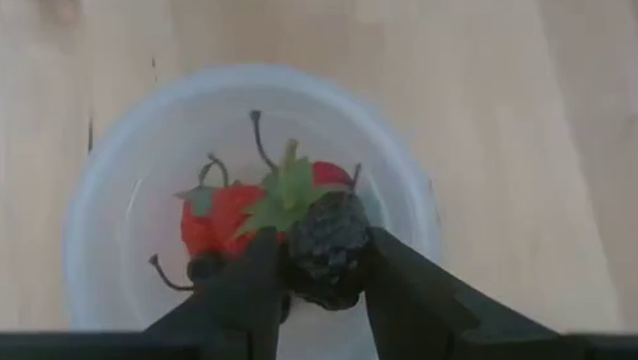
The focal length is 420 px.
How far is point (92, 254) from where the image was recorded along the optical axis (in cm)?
11.7

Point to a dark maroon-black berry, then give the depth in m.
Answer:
(324,243), 0.087 m

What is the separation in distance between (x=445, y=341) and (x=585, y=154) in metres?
0.190

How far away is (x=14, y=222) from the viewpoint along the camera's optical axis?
0.627 feet

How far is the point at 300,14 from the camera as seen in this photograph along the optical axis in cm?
21.4

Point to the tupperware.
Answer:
(119,210)

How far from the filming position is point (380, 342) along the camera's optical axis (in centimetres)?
8.9

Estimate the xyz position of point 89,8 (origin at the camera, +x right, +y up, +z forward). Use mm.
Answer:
(-120, 90, 208)

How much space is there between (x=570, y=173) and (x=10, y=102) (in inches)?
11.07

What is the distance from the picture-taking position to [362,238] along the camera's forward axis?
9.1 centimetres

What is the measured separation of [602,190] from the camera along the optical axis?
0.690 ft

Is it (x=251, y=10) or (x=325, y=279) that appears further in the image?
(x=251, y=10)

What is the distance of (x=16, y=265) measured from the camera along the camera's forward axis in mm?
189

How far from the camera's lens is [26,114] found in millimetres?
199

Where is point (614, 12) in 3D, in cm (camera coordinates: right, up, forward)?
(14.9, 8.5, 22.3)

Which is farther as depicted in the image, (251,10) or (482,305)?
(251,10)

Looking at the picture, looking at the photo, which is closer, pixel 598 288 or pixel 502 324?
pixel 502 324

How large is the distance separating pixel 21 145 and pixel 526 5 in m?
0.266

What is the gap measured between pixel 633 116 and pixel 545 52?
5.2cm
